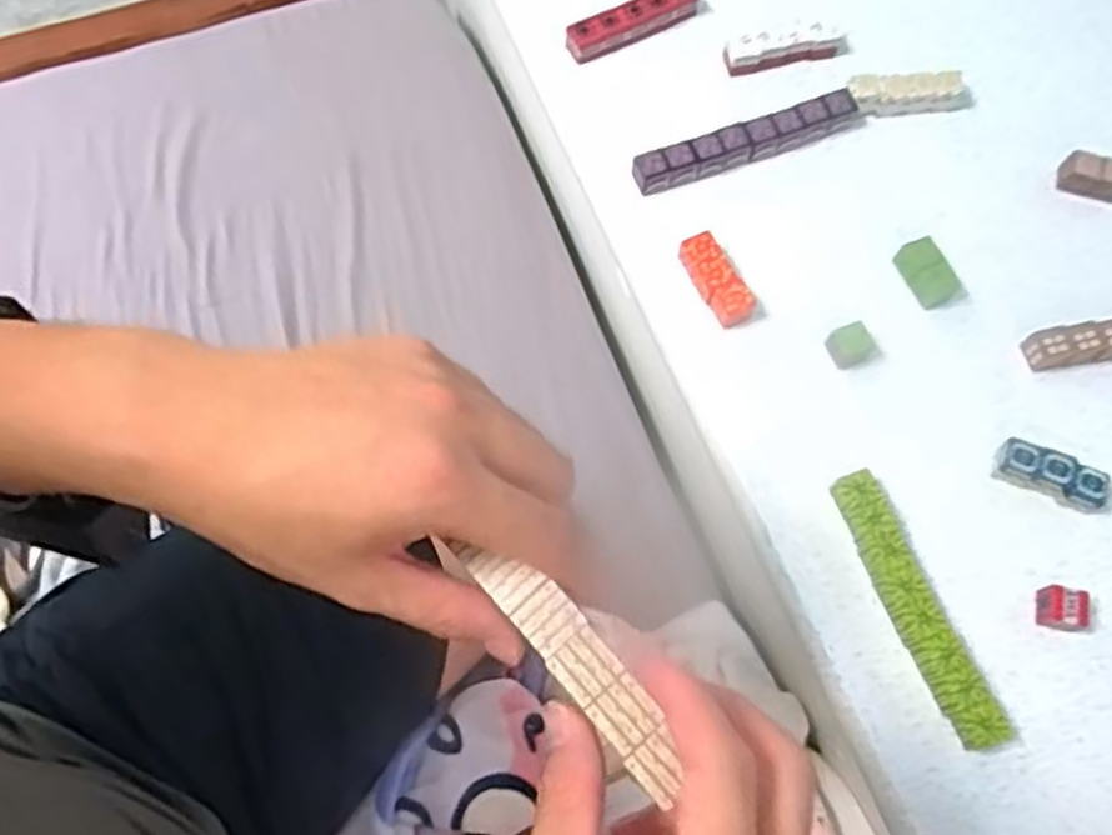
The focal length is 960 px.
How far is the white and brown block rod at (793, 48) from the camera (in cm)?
68.7
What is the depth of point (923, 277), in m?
0.611
